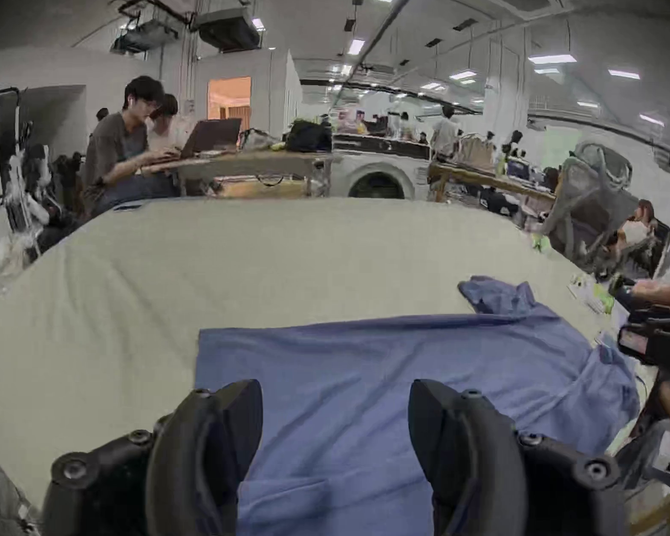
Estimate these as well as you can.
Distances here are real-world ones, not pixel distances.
line length point (x=366, y=342) to point (x=373, y=412): 101 mm
point (x=243, y=219) camera distance: 703 mm
point (x=389, y=389)/point (x=502, y=131) closer to camera: Point (x=389, y=389)
Distance (point (x=243, y=219), point (x=502, y=160)): 1788 mm
distance between point (x=502, y=131) and point (x=389, y=389): 7044 mm
which farther point (x=502, y=160) vs point (x=184, y=164): Point (x=502, y=160)
viewer distance to point (x=366, y=342): 308 mm
